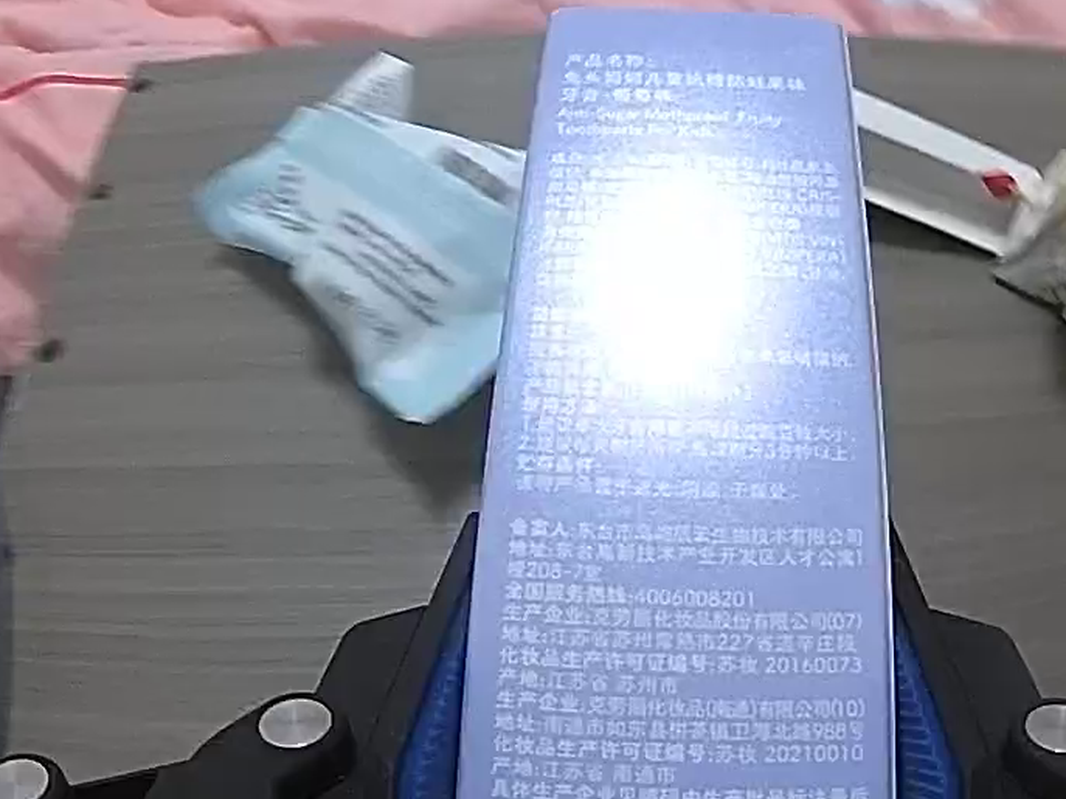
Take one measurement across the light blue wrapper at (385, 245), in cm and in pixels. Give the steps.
Actual size ≈ 5.3 cm
Edge pixels: (317, 312), (489, 145)
Apparent size = √((489 − 317)² + (312 − 145)²) = 240 px
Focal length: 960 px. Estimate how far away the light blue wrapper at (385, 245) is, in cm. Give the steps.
Depth = focal length × actual size ÷ apparent size = 960 × 5.3 ÷ 240 = 21.2 cm
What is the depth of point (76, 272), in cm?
22.5
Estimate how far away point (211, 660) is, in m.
0.170
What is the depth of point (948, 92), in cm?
29.8
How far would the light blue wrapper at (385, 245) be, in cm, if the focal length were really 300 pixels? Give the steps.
Depth = focal length × actual size ÷ apparent size = 300 × 5.3 ÷ 240 = 6.6 cm
